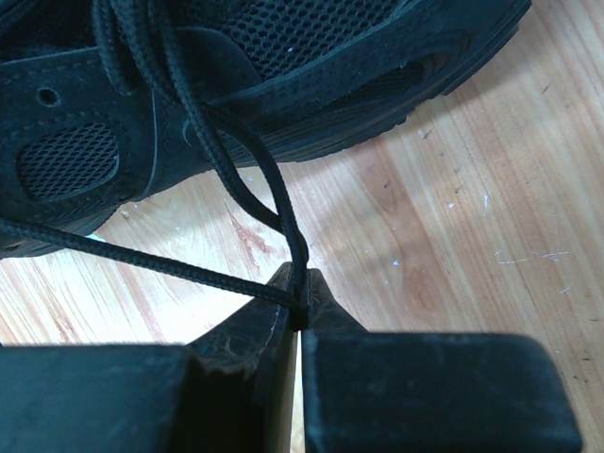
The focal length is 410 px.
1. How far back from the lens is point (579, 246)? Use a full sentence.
Seen from the camera, point (579, 246) lies at a depth of 13.4 centimeters.
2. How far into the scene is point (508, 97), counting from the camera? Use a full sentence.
Point (508, 97) is at a depth of 13.0 centimeters.
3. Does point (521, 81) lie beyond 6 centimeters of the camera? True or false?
True.
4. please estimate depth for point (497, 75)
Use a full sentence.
Point (497, 75) sits 12.9 centimeters from the camera.
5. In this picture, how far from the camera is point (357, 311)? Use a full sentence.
The image puts point (357, 311) at a depth of 17.0 centimeters.
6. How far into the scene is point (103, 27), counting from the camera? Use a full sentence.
The estimated depth of point (103, 27) from the camera is 8.0 centimeters.
